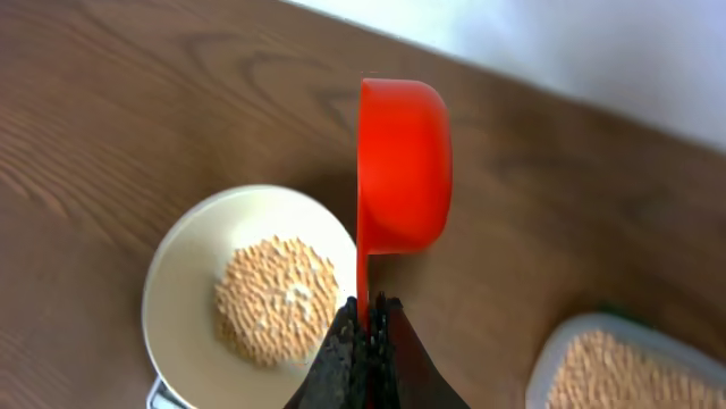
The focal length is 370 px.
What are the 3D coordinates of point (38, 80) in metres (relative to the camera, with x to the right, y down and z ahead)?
(-0.410, -0.156, 0.465)

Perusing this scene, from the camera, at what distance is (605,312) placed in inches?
13.28

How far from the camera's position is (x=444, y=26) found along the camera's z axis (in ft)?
1.260

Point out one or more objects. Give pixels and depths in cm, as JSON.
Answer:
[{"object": "red scoop", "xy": [404, 165], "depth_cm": 10.3}]

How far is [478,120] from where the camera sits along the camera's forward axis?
0.398 metres

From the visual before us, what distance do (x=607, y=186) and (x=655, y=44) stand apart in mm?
132

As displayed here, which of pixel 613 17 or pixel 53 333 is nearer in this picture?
pixel 613 17

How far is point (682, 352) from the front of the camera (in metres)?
0.263

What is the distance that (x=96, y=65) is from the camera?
463mm

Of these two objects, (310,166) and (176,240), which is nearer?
(176,240)

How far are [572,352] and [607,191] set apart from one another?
0.577ft

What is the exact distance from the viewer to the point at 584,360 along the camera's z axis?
0.279 metres

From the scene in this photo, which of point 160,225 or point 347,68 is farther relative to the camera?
point 347,68

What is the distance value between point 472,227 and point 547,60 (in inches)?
7.22

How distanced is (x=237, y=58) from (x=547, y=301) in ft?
1.421

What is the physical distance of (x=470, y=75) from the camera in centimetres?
41.2

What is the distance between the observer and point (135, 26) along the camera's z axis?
1.552 ft

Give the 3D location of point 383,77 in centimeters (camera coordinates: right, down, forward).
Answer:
(2.8, -14.3, 42.1)
